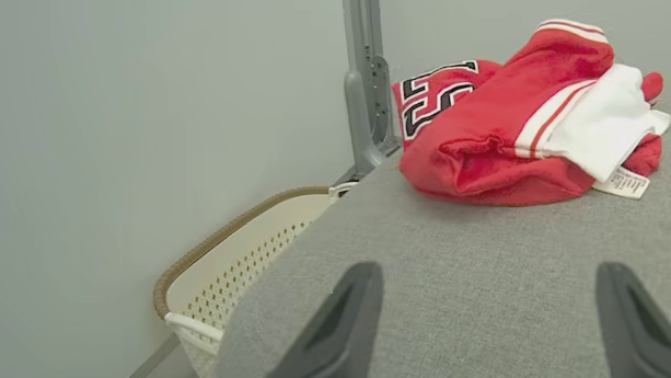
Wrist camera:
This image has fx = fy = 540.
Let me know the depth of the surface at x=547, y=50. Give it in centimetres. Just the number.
40.1
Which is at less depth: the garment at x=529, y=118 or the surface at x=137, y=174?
garment at x=529, y=118
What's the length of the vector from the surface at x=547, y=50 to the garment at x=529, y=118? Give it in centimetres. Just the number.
9.0
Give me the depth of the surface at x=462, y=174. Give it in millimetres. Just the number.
315
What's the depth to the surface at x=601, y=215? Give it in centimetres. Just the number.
29.5
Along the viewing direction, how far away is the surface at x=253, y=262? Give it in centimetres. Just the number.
74.6
